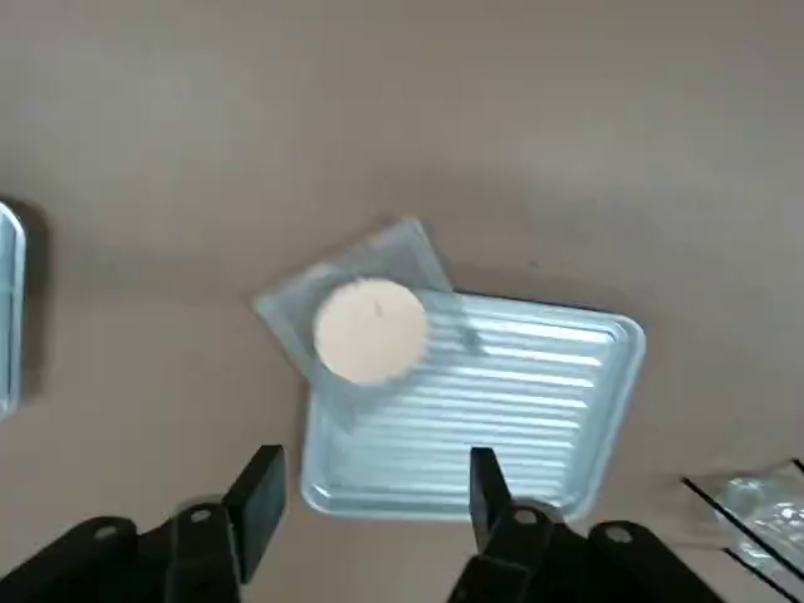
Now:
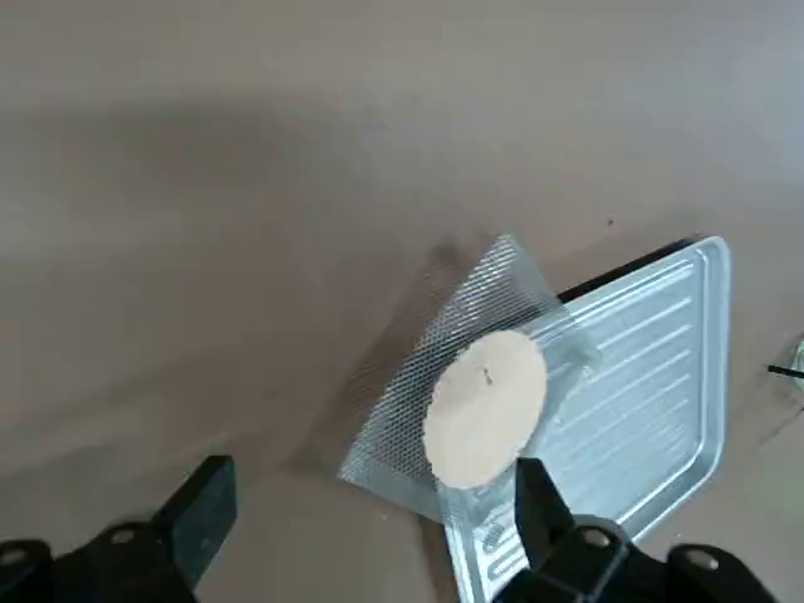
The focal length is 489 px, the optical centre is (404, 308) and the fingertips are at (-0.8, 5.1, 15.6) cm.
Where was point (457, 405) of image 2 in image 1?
[349, 314]
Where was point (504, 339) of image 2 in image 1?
[398, 292]
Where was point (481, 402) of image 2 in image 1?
[367, 324]
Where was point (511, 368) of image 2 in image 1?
[399, 315]
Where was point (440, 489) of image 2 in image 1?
[316, 360]
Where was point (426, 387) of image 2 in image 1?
[329, 288]
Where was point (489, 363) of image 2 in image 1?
[382, 302]
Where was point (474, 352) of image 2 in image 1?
[371, 286]
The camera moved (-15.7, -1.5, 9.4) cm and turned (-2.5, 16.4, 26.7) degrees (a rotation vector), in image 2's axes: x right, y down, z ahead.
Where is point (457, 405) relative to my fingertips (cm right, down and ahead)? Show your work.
In image 1: (349, 314)
Lens distortion: small
With the camera's turn undone = (349, 314) rotated by (2.5, -16.4, -26.7) degrees = (208, 353)
Shift in x = 208 - 457 = -249 px
Pixels from centre = 208 - 404 = -196 px
Depth = (focal length * move right - pixels from centre * move ahead) / shift = (489 * (-15.7) - (-196) * 9.4) / (-249) = (-7677.3 - (-1842.4)) / (-249) = -5834.9 / (-249) = 23.4 cm
Right of the camera = (x - centre x) * depth / focal length = (457 - 404) * 23.4 / 489 = 2.5 cm
Down from the camera = (y - centre y) * depth / focal length = (405 - 308) * 23.4 / 489 = 4.6 cm
Offset = (right, down, depth) - fingertips = (2.5, 4.6, 23.4) - (-0.8, 5.1, 15.6) = (3.3, -0.5, 7.8) cm
Between the fingers? no
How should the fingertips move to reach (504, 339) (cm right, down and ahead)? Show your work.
In image 1: (398, 292)
Lens distortion: small
With the camera's turn undone = (398, 292) rotated by (2.5, -16.4, -26.7) degrees = (246, 308)
Shift in x = 246 - 504 = -258 px
Pixels from centre = 246 - 404 = -158 px
Depth = (focal length * move right - pixels from centre * move ahead) / shift = (489 * (-15.7) - (-158) * 9.4) / (-258) = (-7677.3 - (-1485.2)) / (-258) = -6192.1 / (-258) = 24.0 cm
Right of the camera = (x - centre x) * depth / focal length = (504 - 404) * 24.0 / 489 = 4.9 cm
Down from the camera = (y - centre y) * depth / focal length = (339 - 308) * 24.0 / 489 = 1.5 cm
Offset = (right, down, depth) - fingertips = (4.9, 1.5, 24.0) - (-0.8, 5.1, 15.6) = (5.7, -3.6, 8.4) cm
Between the fingers? no
